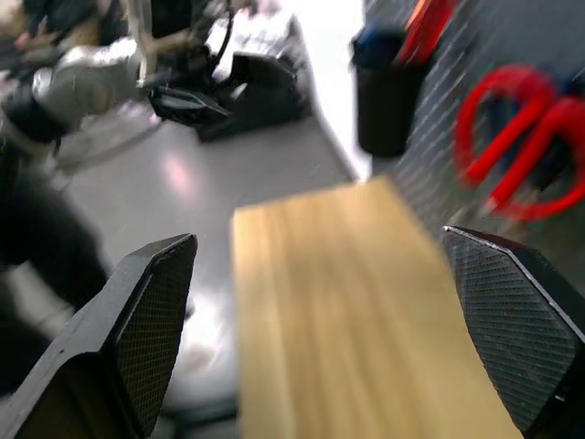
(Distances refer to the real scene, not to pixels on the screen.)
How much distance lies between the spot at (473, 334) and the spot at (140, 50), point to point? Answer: roughly 0.328 m
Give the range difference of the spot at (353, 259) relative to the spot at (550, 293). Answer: roughly 0.437 m
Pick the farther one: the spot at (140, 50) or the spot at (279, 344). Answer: the spot at (279, 344)
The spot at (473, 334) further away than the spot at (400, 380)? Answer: no
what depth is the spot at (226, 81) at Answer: roughly 0.344 m
